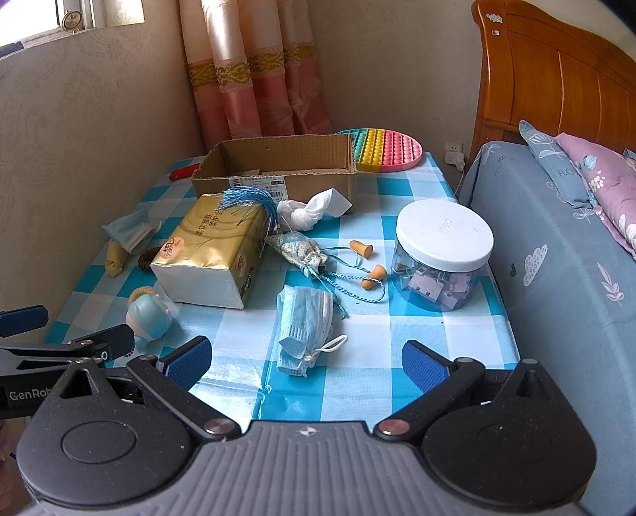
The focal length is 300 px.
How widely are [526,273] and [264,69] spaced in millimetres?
847

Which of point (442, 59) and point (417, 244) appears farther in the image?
point (442, 59)

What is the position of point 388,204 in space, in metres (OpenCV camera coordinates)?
(0.115, -0.100, 0.412)

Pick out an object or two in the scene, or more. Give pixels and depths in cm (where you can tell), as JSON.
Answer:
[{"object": "rainbow pop toy", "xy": [388, 149], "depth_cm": 52.3}, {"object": "white knotted cloth", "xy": [310, 208], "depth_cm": 36.0}, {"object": "white lid", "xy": [443, 254], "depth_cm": 23.1}, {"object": "blue face mask", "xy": [304, 322], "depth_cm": 23.7}, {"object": "bed", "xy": [557, 246], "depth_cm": 50.4}, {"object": "open cardboard box", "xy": [278, 169]}]

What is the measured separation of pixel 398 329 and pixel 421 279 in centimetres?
5.2

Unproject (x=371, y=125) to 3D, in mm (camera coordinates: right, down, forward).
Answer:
(259, -623, 1120)

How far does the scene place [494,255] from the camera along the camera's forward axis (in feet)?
2.73

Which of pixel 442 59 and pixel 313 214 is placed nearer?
pixel 313 214

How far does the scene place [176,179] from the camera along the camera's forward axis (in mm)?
533

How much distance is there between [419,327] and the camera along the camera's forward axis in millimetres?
264

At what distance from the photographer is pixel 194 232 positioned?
29.6cm

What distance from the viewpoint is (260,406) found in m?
0.22

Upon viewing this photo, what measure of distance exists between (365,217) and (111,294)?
14.13 inches

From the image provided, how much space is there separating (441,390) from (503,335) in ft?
0.77

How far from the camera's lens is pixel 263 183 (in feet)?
1.21

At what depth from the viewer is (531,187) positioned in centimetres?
64.2

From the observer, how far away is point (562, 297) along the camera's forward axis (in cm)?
47.7

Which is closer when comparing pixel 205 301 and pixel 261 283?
pixel 205 301
